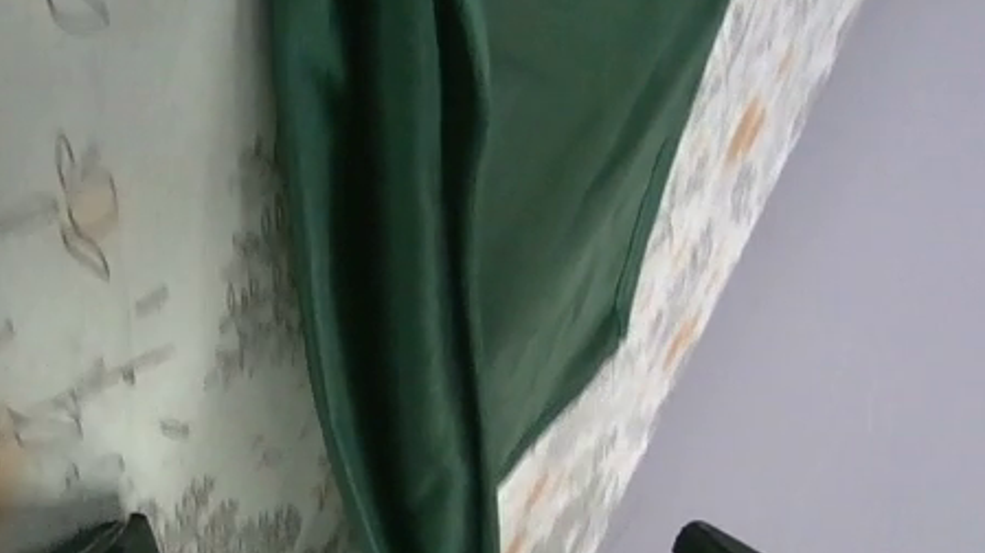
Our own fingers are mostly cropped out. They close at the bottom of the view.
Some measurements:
Tell me how far the end effector's fingertips are from the dark green satin-like cloth napkin at x=483, y=71. Report lengths in centimeters. Reply in plain English.

Straight-line range from the fingertips to the dark green satin-like cloth napkin at x=483, y=71: 7.8 cm.

